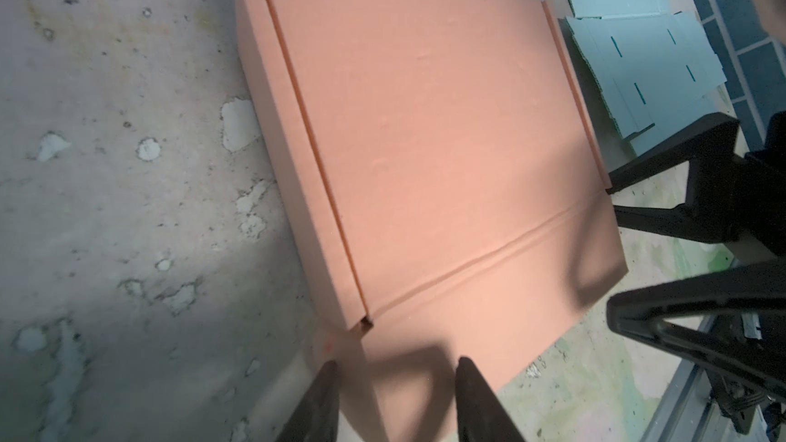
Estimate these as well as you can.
Lining up the fingers on the box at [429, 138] means moving them 0.5 inches right and 2.1 inches up.
The forward distance from the fingertips along the tool axis to the box is 1.8 inches.
